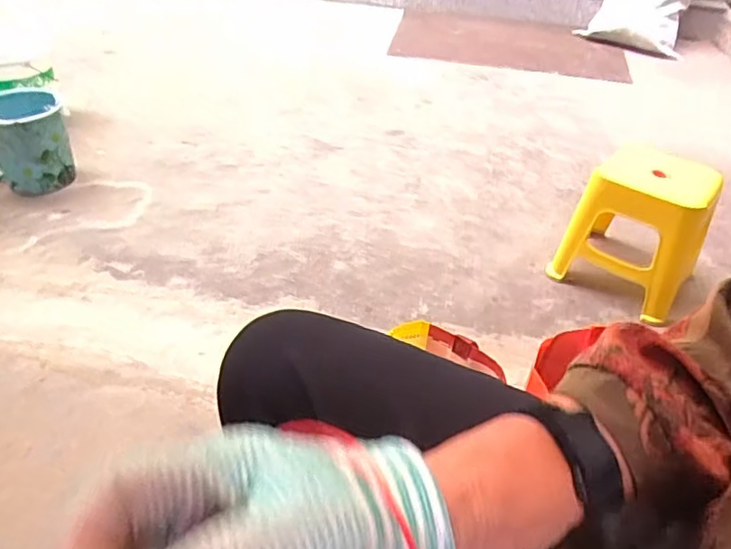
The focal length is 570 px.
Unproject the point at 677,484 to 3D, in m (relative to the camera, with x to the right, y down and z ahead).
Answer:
(0.145, 0.097, 0.265)

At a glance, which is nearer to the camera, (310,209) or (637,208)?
(637,208)

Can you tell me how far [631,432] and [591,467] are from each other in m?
0.04

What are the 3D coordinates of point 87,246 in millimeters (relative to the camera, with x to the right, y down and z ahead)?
(-667, -66, 1378)

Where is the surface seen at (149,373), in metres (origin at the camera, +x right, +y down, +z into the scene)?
(-0.402, 0.184, 1.071)

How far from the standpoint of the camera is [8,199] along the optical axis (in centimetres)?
152.7

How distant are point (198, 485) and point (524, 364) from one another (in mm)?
1046

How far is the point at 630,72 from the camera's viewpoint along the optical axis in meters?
2.25

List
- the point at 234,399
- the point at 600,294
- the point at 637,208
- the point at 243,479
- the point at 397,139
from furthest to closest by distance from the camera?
the point at 397,139 → the point at 600,294 → the point at 637,208 → the point at 234,399 → the point at 243,479

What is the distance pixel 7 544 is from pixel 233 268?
27.61 inches

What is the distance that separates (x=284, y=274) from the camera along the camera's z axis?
134.6 centimetres

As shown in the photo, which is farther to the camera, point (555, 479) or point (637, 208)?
point (637, 208)

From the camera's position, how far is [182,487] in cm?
18.1

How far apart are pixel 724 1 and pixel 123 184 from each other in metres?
2.39

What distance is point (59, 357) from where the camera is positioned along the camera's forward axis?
108.0cm

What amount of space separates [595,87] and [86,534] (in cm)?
228.5

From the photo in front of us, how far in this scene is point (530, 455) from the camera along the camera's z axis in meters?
0.24

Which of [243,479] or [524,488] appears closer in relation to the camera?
[243,479]

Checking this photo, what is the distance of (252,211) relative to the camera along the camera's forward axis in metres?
1.54

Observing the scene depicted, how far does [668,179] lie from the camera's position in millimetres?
1176

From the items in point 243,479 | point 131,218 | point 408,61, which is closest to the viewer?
point 243,479

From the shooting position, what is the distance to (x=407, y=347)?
1.563 feet

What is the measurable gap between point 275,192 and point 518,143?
2.552 ft
